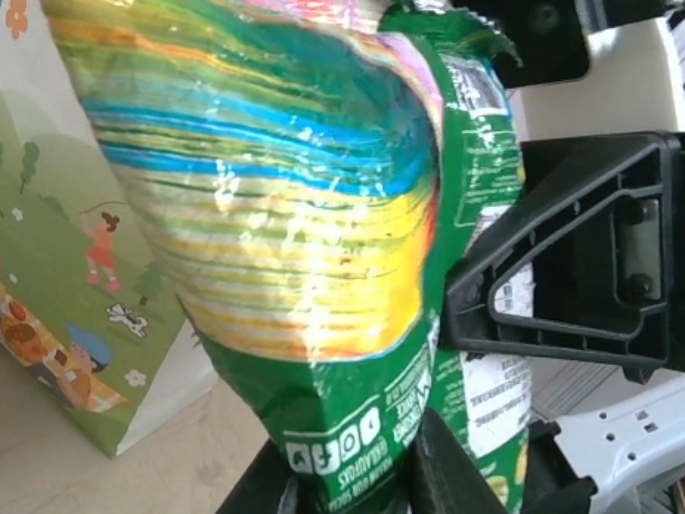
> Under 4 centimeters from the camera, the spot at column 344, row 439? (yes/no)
No.
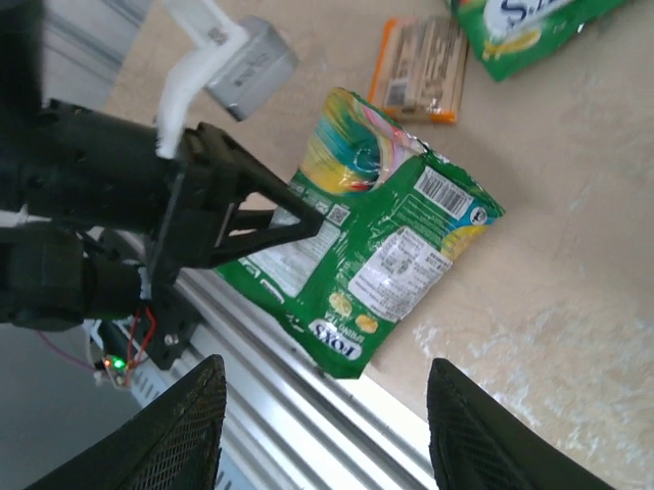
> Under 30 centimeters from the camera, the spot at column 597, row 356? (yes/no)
Yes.
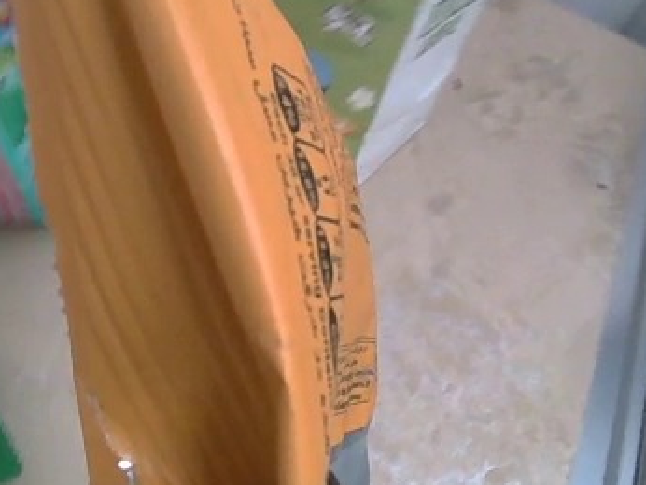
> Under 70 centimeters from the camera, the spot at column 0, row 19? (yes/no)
Yes.
